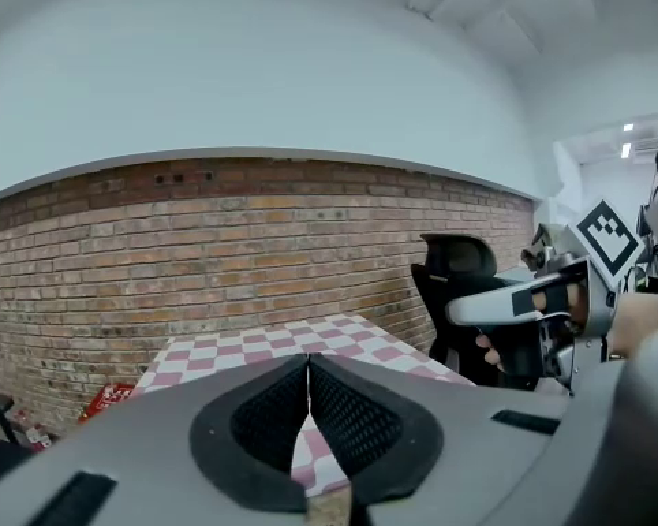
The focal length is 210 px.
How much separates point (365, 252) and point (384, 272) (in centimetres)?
15.3

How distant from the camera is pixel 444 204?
115.7 centimetres

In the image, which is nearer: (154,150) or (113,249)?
(154,150)

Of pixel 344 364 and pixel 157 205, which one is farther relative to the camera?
pixel 157 205

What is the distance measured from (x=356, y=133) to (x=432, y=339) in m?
1.22

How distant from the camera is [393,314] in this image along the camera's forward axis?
1059 mm

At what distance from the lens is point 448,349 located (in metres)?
0.87

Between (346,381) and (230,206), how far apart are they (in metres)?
0.79

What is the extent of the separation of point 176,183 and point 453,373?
1077mm

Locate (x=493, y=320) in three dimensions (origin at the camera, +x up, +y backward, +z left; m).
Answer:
(-0.049, -0.152, -0.141)

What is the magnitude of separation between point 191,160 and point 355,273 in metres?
0.84

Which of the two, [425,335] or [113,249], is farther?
[425,335]

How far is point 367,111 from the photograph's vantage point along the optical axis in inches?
30.22

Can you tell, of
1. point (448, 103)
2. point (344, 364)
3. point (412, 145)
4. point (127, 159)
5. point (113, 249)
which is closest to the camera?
point (344, 364)

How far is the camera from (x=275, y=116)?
622 mm

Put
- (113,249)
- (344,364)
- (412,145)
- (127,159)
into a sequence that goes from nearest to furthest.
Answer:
(344,364) → (127,159) → (113,249) → (412,145)

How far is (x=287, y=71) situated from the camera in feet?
2.02

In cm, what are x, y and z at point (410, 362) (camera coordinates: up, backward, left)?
(-27.6, -53.5, -22.9)

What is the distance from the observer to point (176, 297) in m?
0.66

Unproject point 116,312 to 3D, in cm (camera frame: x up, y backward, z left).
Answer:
(-20.8, -56.2, 82.8)

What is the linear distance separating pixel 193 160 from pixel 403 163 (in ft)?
2.95

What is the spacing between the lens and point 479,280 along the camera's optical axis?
2.011 ft

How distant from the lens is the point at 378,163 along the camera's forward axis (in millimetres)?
863
